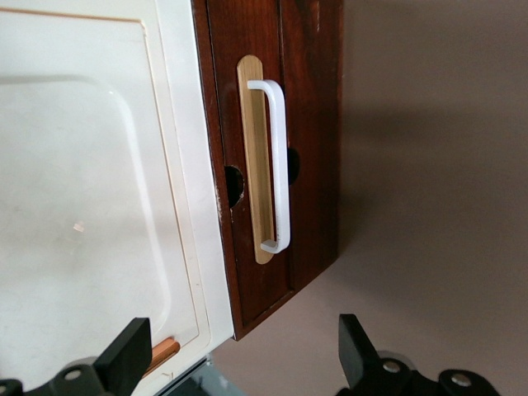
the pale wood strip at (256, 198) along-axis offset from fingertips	16.3 centimeters.
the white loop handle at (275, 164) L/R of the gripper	Right.
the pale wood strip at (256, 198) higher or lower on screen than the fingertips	Higher.
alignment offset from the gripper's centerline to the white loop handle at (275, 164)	2.1 centimeters to the right; 6.5 centimeters up.
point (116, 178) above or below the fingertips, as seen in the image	Above.
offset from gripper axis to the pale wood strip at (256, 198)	0.4 centimeters to the right; 3.0 centimeters up.
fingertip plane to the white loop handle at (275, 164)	13.4 centimeters.
